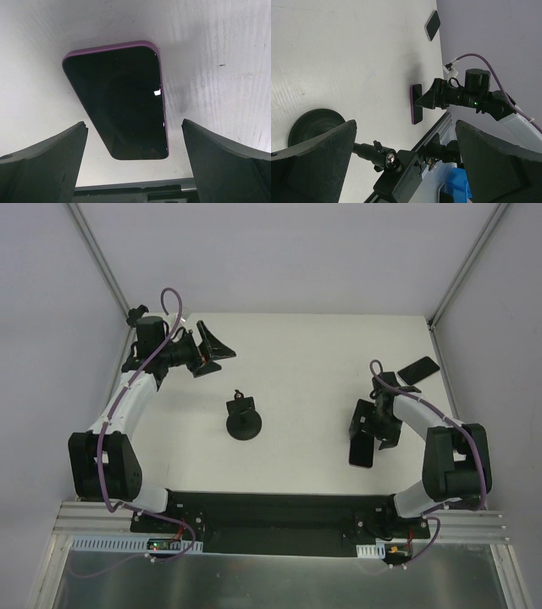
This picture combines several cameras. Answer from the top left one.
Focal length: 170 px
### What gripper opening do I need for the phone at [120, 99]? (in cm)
My estimate is 7.1 centimeters.

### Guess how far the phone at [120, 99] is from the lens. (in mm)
The phone at [120, 99] sits about 141 millimeters away.

